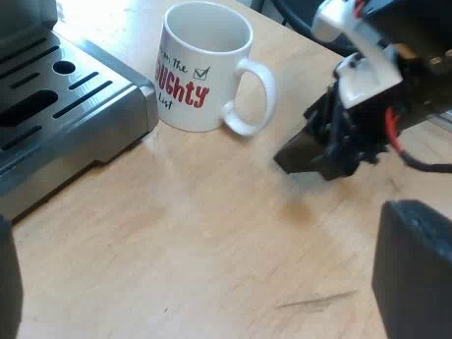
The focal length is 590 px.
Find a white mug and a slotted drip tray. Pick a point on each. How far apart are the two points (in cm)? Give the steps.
White mug: pixel (206, 36), depth ≈ 56.7 cm
Slotted drip tray: pixel (33, 110), depth ≈ 46.7 cm
Gap in the image plane ≈ 15.7 cm
Depth gap = 56.7 − 46.7 = 10.0 cm
Straight-line distance = √(gap in the image plane² + depth gap²) = √(15.7² + 10.0²) = 18.6 cm
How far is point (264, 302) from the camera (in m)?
0.43
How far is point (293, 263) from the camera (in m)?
0.46
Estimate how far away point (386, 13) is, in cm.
34.6
